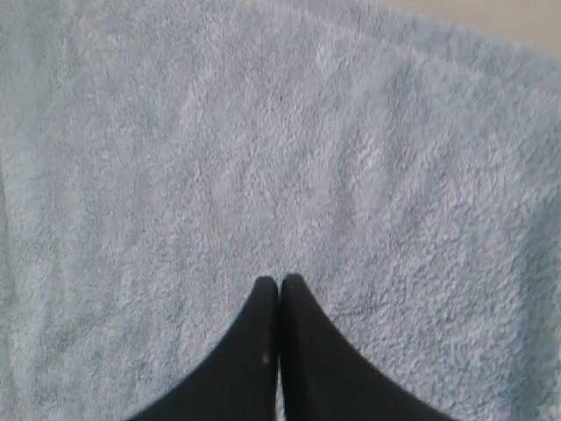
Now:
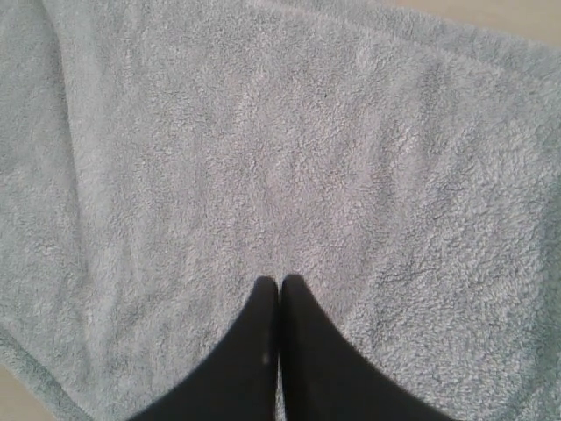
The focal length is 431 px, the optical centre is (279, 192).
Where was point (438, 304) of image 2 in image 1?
[401, 343]
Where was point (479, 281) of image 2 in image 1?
[448, 319]
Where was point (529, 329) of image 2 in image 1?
[504, 376]
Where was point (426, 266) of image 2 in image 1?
[388, 298]
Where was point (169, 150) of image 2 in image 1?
[106, 154]
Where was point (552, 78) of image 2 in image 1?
[537, 85]
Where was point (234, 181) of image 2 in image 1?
[176, 193]
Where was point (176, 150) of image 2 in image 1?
[113, 154]
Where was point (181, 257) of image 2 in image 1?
[116, 278]
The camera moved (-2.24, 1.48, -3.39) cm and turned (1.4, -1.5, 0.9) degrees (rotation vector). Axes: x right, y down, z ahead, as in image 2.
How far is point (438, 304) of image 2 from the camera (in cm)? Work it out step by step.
Same point in image 1: (401, 343)
Lens distortion: small
Corrected for the turn = (401, 343) rotated by (-1.4, 1.5, -0.9) degrees = (417, 354)
Disparity in y = 354 - 304 = 50 px
Pixels from centre = 354 - 192 = 162 px
Depth = (focal length · move down - pixels from centre · move ahead) / disparity = (431 · 1.48 - 162 · (-3.39)) / 50 = (637.88 - (-549.18)) / 50 = 1187.06 / 50 = 23.7 cm
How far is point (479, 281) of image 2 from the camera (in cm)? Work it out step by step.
Same point in image 1: (448, 319)
Lens distortion: small
Corrected for the turn = (448, 319) rotated by (-1.4, 1.5, -0.9) degrees = (465, 329)
Disparity in y = 329 - 281 = 48 px
Pixels from centre = 329 - 192 = 137 px
Depth = (focal length · move down - pixels from centre · move ahead) / disparity = (431 · 1.48 - 137 · (-3.39)) / 48 = (637.88 - (-464.43)) / 48 = 1102.31 / 48 = 23.0 cm
